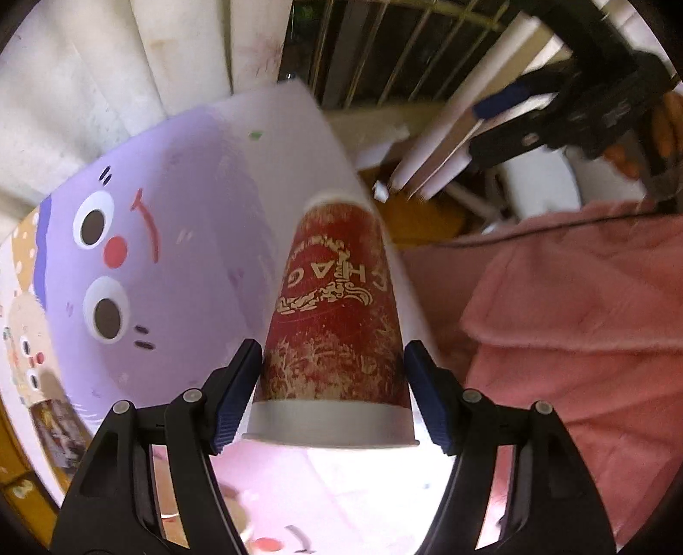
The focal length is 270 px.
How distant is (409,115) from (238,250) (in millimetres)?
839

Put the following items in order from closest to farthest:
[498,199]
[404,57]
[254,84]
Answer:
1. [254,84]
2. [404,57]
3. [498,199]

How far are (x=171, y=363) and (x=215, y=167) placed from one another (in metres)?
0.21

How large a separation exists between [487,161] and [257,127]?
252 millimetres

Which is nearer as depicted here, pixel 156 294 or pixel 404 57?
pixel 156 294

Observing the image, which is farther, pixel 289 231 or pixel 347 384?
pixel 289 231

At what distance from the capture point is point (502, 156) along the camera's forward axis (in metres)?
0.12

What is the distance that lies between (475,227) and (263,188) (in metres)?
1.17

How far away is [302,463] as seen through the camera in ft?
0.74

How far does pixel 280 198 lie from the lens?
25.9 cm

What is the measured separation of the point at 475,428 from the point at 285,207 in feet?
0.81

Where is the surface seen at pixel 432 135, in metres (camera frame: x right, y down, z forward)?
(0.288, -0.438, 0.709)

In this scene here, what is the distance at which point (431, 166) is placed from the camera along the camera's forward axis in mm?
833

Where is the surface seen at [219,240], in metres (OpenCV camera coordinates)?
(-0.120, -0.036, 0.239)

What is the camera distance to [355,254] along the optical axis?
13.8 centimetres

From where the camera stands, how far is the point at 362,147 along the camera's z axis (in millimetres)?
750

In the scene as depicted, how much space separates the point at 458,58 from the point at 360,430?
93.5cm

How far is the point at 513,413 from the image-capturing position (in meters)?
0.07

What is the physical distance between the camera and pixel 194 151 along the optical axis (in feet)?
0.80

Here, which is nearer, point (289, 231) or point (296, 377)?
point (296, 377)

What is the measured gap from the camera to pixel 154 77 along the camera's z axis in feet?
0.55

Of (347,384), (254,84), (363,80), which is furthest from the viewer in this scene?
(363,80)

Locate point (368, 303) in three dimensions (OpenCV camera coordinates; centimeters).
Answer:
(1.2, 1.2, 11.8)
